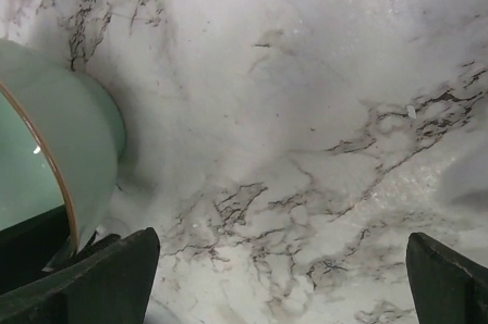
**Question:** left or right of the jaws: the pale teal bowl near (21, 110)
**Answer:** left

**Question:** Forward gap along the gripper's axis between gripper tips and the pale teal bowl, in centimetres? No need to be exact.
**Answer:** 4 centimetres

